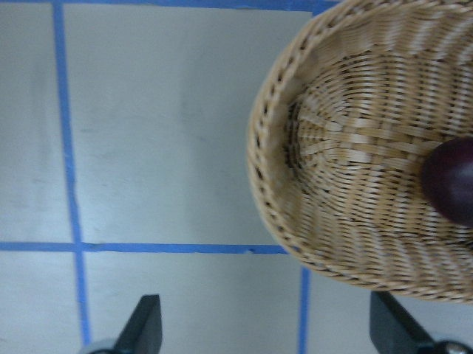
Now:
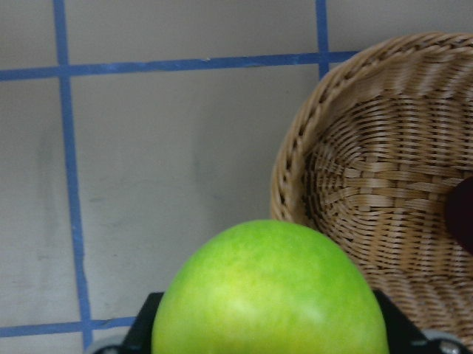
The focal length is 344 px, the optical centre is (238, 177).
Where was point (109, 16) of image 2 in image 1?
out of view
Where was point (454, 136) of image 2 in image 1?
[441, 100]
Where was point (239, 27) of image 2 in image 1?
out of view
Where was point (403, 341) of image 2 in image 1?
on the gripper
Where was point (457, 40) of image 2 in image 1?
out of view
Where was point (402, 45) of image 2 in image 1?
out of view
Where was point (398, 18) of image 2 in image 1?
out of view
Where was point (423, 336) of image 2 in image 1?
on the gripper
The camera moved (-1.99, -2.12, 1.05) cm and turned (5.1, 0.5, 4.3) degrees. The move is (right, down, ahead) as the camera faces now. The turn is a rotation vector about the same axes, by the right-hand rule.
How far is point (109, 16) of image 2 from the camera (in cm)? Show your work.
Match in image 1: out of view, so can't triangulate
Depth by eye ≈ 30.5 cm
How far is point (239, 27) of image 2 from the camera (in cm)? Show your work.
Match in image 1: out of view, so can't triangulate
Depth by eye ≈ 31.2 cm
